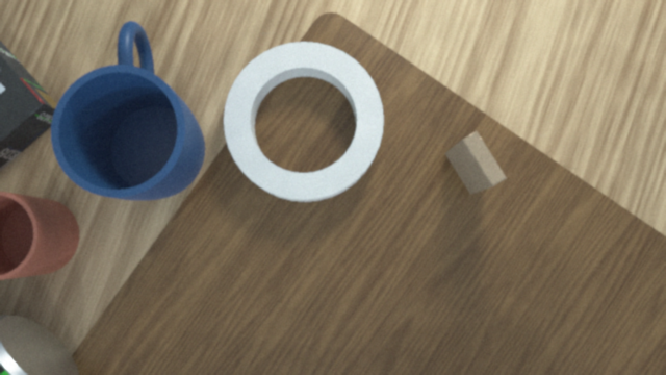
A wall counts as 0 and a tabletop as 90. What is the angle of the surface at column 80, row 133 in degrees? 2
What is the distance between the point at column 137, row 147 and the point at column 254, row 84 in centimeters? 10
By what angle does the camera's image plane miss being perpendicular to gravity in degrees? 5
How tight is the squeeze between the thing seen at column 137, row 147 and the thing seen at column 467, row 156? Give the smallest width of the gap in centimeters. 17
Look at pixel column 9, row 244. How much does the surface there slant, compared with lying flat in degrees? 0
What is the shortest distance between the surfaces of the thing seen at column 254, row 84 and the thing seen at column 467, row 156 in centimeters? 5
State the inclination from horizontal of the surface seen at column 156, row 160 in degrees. 0
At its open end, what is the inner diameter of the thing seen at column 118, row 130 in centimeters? 7
